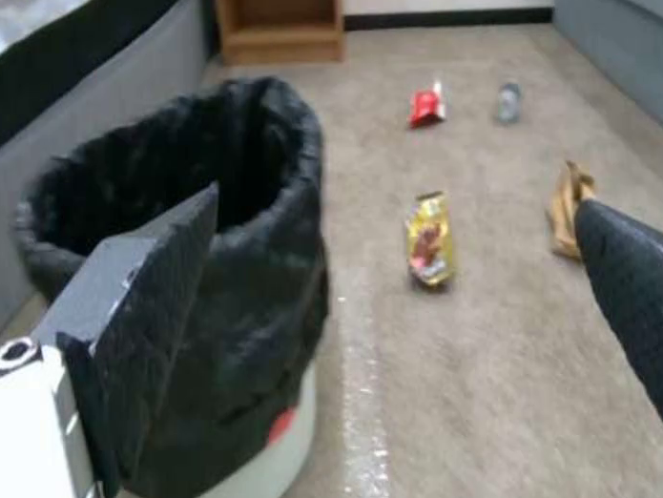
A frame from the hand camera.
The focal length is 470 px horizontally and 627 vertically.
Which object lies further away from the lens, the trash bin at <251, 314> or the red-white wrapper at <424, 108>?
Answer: In terms of distance to the camera, between the trash bin at <251, 314> and the red-white wrapper at <424, 108> the larger belongs to the red-white wrapper.
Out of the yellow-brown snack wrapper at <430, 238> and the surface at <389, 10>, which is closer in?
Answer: Checking the yellow-brown snack wrapper at <430, 238> against the surface at <389, 10>, the one with less depth is the yellow-brown snack wrapper at <430, 238>.
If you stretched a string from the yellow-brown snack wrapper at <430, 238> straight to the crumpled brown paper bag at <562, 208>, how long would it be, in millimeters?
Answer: The segment joining the yellow-brown snack wrapper at <430, 238> and the crumpled brown paper bag at <562, 208> has a length of 240 millimeters.
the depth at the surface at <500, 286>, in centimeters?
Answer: The surface at <500, 286> has a depth from the camera of 70.7 centimeters.
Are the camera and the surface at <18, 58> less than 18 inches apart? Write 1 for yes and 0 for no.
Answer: 0
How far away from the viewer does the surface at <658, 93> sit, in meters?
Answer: The z-distance from the camera to the surface at <658, 93> is 1.048 meters.
